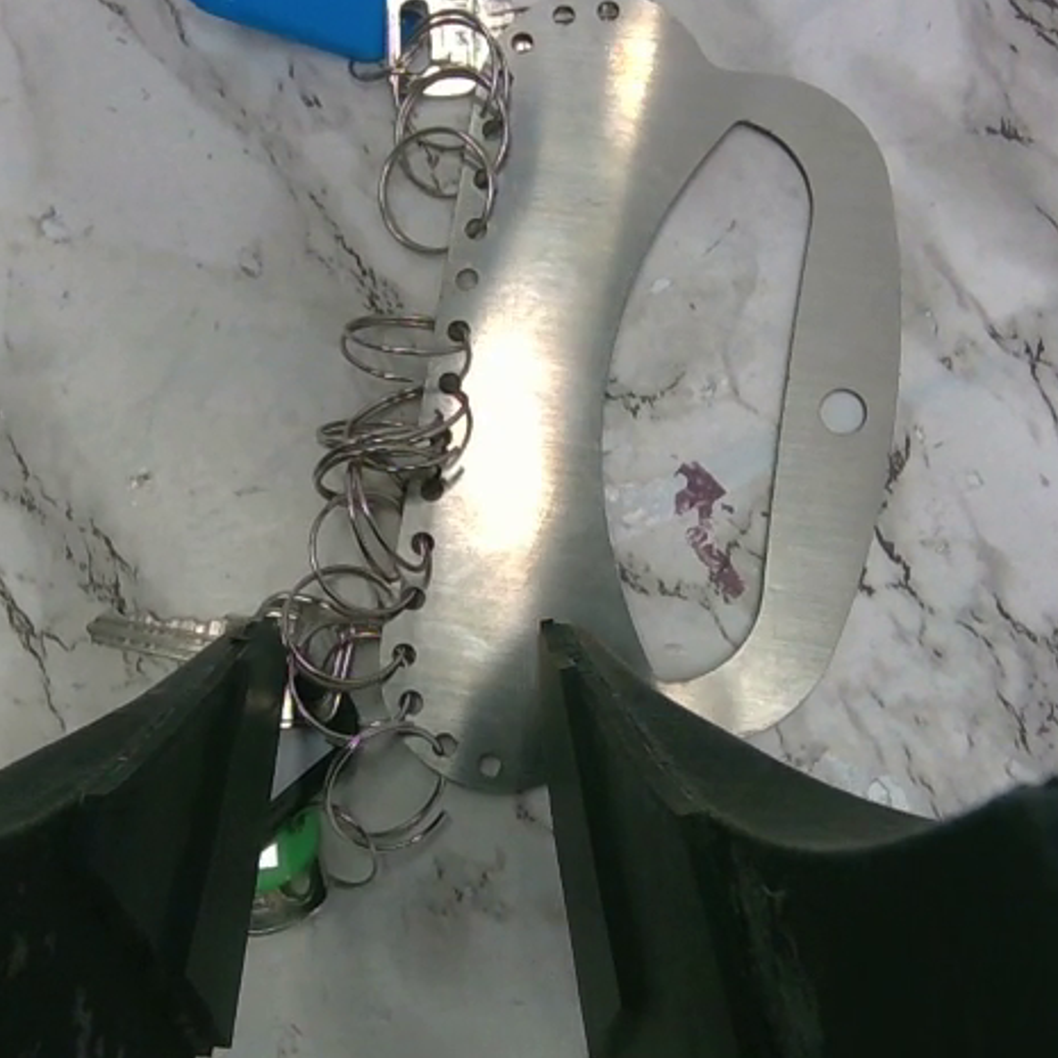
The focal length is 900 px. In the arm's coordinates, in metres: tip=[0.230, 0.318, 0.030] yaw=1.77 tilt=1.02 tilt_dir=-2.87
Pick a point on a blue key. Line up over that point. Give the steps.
Blue key: pixel (333, 14)
Spot straight below the gripper: (418, 650)
Error right in the picture ≈ -0.014 m
Error up in the picture ≈ 0.123 m
Picture right, in the arm's axes = (cos(yaw), sin(yaw)) = (cos(1.77), sin(1.77)) = (-0.198, 0.980)
Picture up, in the arm's axes = (-sin(yaw), cos(yaw)) = (-0.980, -0.198)
Move = error right × picture right + error up × picture up = -0.014 × (-0.198, 0.980) + 0.123 × (-0.980, -0.198) = (-0.118, -0.038) m
Target = tip + move = (0.230, 0.318) + (-0.118, -0.038) = (0.112, 0.280) m
Distance to move = √((-0.118)² + (-0.038)²) = 0.124 m
Lined up before the move (within 0.02 m)? 0.124 ≥ 0.02, so no
